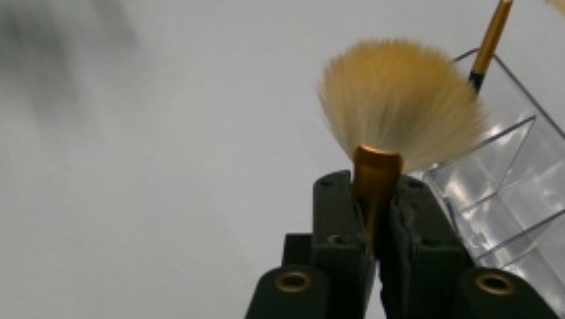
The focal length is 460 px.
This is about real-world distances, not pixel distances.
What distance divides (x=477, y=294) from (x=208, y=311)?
256 millimetres

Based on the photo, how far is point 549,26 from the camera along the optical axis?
329 millimetres

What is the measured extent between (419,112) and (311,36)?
0.298 metres

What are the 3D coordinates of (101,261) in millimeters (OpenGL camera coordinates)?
(-127, -72, -331)

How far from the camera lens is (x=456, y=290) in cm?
6.6

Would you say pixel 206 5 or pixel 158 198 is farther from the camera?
pixel 206 5

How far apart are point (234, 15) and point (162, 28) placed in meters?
0.066

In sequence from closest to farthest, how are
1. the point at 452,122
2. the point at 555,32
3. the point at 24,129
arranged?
1. the point at 452,122
2. the point at 555,32
3. the point at 24,129

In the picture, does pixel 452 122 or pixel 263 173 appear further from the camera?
pixel 263 173

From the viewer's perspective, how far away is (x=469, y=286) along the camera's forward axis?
0.065 meters

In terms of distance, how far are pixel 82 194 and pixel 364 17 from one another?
26.1 cm

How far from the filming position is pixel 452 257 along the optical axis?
0.236 ft

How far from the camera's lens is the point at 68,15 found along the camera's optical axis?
0.455m

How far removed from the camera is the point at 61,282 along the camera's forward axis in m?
0.331

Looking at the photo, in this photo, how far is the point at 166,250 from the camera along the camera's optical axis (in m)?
0.322

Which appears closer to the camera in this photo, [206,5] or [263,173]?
[263,173]

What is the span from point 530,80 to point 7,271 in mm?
402

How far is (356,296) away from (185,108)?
1.039 feet

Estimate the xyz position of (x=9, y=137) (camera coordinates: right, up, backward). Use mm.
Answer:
(-228, 18, -403)

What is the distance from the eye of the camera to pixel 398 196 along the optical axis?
9.3 centimetres

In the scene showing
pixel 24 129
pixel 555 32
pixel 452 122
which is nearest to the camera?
pixel 452 122

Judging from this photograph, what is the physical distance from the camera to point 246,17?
0.402 meters

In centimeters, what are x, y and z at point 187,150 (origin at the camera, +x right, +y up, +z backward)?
(-7.1, 0.7, -35.5)
